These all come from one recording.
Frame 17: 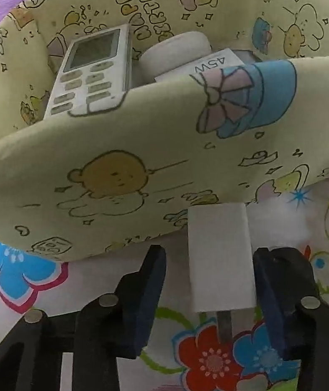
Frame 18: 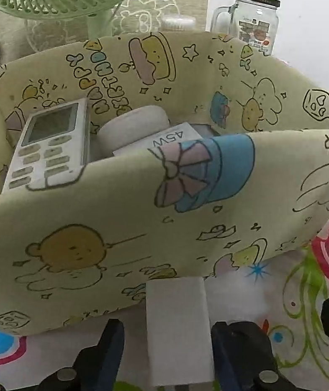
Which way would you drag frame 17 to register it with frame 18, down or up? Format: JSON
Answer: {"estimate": "down"}
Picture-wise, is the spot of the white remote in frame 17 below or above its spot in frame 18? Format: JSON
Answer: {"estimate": "above"}
